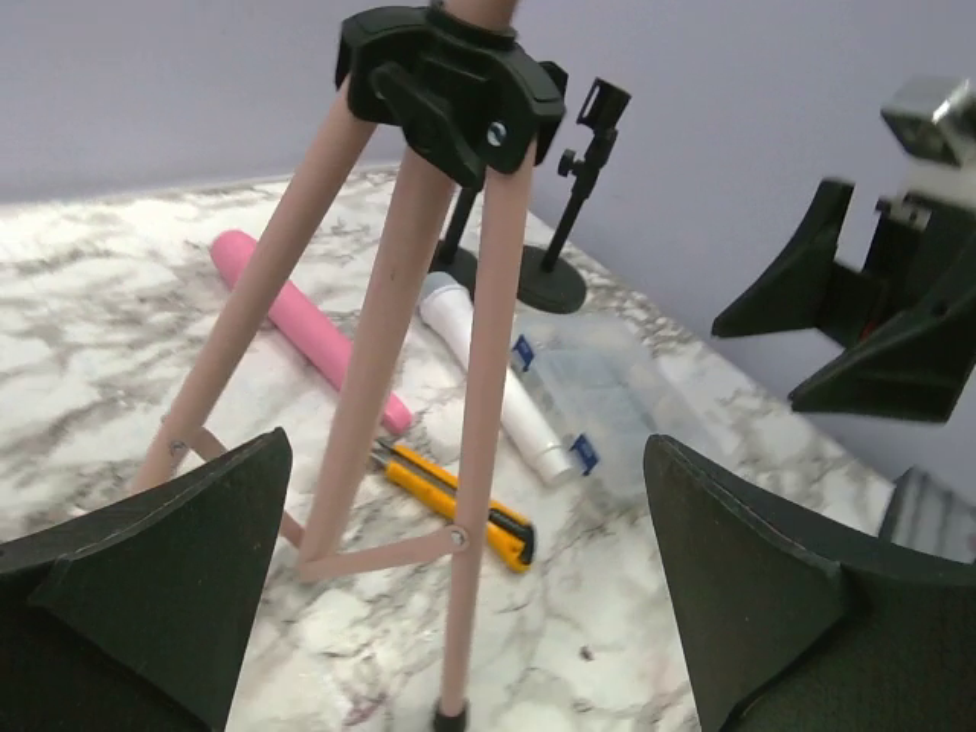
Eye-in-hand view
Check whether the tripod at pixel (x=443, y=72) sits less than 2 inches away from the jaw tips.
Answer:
No.
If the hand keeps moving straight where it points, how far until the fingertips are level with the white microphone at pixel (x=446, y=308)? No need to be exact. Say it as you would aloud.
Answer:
Twelve inches.
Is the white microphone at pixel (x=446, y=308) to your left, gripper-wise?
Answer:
Yes.
